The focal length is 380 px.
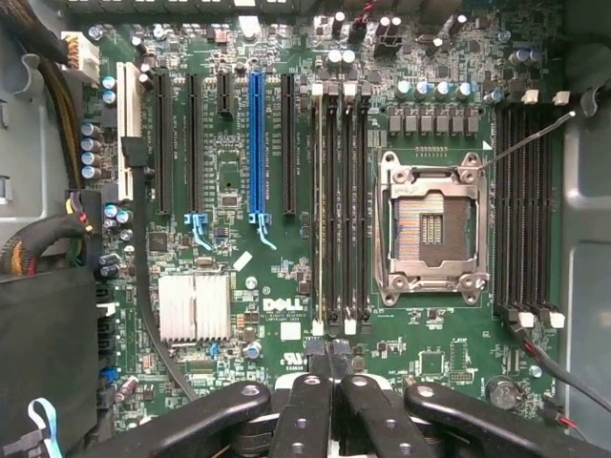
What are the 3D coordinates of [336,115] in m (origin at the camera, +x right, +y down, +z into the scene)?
(0.021, -0.078, 0.249)

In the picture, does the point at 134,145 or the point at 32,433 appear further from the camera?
the point at 134,145

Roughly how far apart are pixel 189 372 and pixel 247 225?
0.108 metres

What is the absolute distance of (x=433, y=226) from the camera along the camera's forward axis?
255 millimetres

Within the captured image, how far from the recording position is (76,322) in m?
0.209

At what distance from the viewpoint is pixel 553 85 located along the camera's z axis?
257mm

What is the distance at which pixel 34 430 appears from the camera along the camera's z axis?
170mm

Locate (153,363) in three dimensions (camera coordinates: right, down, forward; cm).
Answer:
(-10.4, 8.9, 25.7)

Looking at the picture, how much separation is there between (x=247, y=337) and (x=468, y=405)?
0.182m

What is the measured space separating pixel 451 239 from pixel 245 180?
0.145 metres

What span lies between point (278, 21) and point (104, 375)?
264mm

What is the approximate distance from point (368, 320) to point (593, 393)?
0.409 feet

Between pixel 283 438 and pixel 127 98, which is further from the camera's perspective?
pixel 127 98

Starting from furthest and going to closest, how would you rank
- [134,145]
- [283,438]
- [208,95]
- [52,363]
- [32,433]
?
[208,95]
[134,145]
[52,363]
[32,433]
[283,438]

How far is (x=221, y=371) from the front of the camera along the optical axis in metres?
0.256

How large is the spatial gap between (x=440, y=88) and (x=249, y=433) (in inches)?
9.30

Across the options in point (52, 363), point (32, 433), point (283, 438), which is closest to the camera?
point (283, 438)

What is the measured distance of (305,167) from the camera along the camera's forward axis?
10.00 inches

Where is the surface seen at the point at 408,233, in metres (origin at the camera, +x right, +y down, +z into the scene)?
(0.070, 0.000, 0.254)

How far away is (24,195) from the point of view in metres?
0.207

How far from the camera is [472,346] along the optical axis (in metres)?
0.261

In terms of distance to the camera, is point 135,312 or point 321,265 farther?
point 135,312

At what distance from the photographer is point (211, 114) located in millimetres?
252
